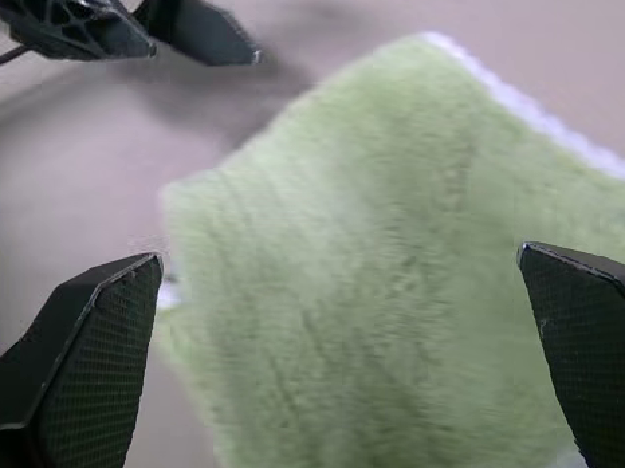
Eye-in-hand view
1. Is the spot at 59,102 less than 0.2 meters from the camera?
no
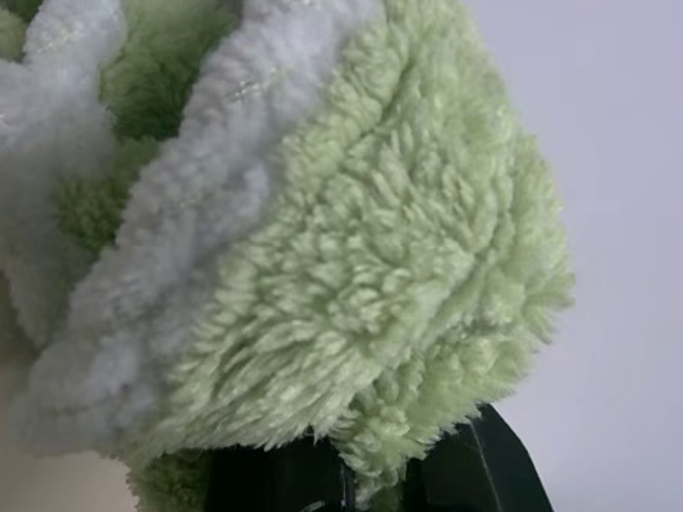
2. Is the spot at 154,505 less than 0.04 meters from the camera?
no
